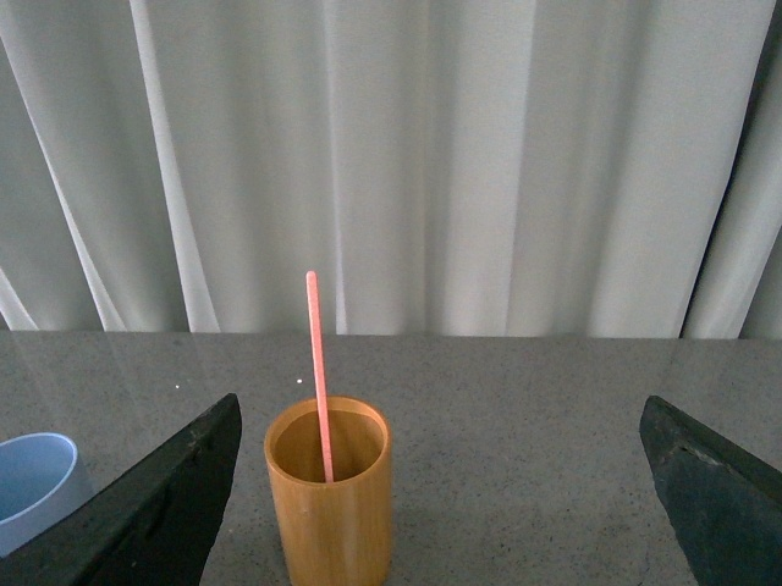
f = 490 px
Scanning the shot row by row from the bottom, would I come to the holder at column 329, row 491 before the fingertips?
Yes.

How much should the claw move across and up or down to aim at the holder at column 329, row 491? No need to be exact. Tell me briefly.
4 centimeters to the left and 17 centimeters down.

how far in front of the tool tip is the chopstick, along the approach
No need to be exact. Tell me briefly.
Close to 19 centimeters.

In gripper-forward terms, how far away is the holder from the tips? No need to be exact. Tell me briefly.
Around 11 centimeters forward.

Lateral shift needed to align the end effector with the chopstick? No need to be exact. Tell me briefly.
6 centimeters to the left.

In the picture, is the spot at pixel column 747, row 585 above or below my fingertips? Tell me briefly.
The spot at pixel column 747, row 585 appears below the fingertips in the picture.

